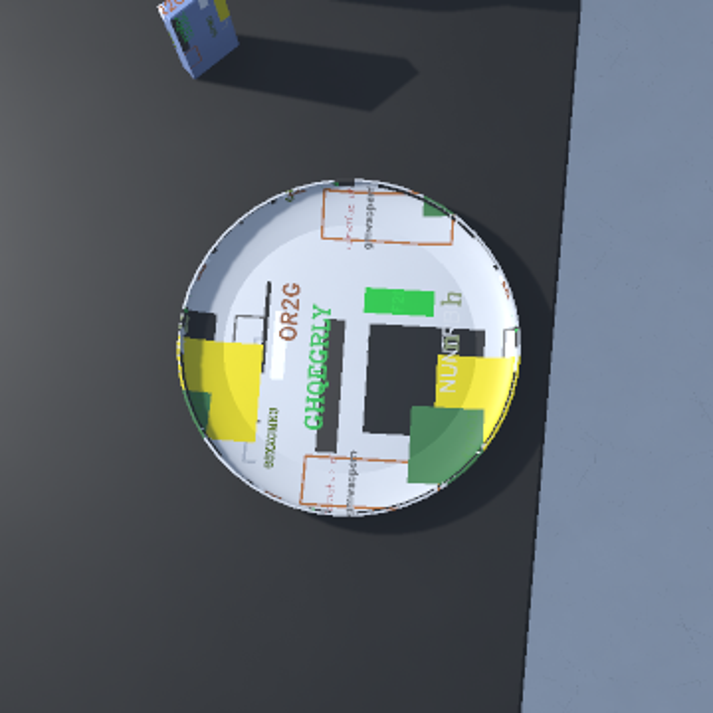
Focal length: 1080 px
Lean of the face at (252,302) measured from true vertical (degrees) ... 90
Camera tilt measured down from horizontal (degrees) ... 79
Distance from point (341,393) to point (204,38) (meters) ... 0.19
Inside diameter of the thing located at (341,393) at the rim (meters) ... 0.17
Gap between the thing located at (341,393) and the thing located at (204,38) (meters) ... 0.08
